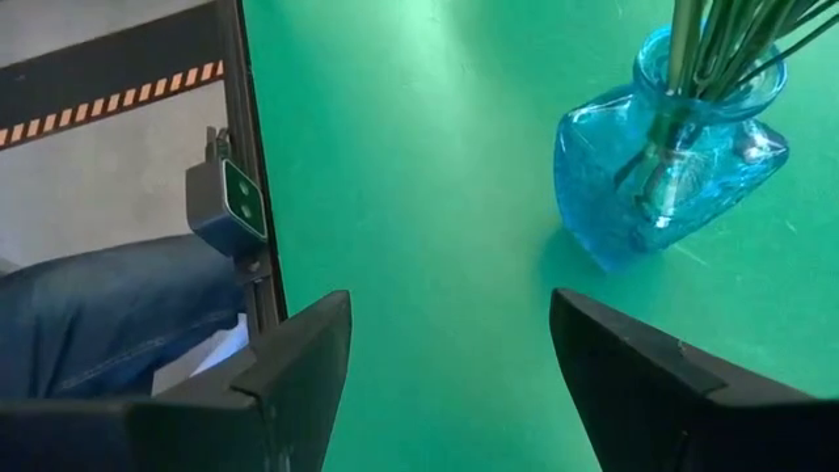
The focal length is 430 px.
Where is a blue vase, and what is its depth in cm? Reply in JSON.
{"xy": [662, 156], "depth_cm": 16.4}
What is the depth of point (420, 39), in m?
0.355
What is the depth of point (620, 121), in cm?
17.2
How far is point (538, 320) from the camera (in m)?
0.237
